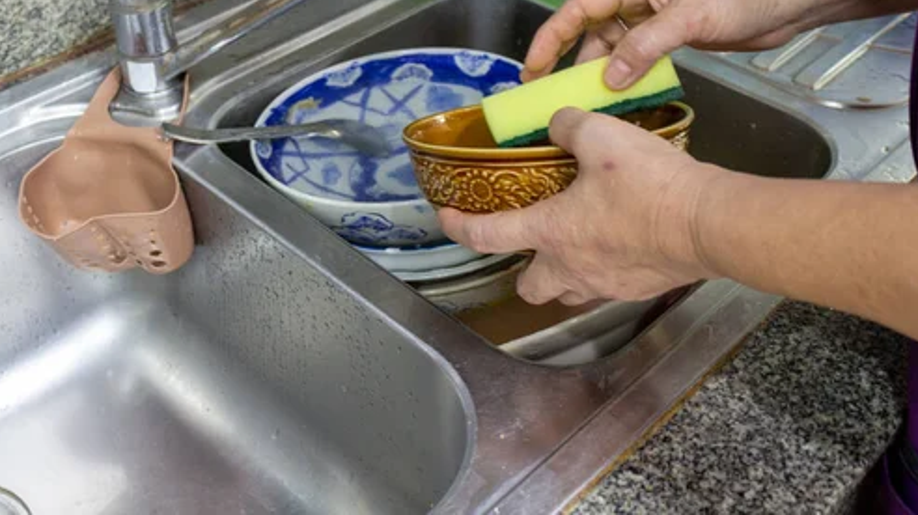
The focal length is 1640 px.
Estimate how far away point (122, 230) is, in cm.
103.2
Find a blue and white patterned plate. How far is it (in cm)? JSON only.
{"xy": [389, 111], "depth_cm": 114.4}
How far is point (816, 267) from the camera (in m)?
0.768
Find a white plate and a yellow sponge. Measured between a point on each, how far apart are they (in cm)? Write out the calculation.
White plate: pixel (420, 258), depth ≈ 102.7 cm
Yellow sponge: pixel (573, 92), depth ≈ 94.2 cm
Difference across the image ≈ 13.4 cm
Depth difference = 102.7 - 94.2 = 8.5 cm
Straight-line distance = √(difference across the image² + depth difference²) = √(13.4² + 8.5²) = 15.9 cm
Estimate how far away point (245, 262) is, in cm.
104.4
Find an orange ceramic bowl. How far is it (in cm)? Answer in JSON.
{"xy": [508, 170], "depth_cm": 90.2}
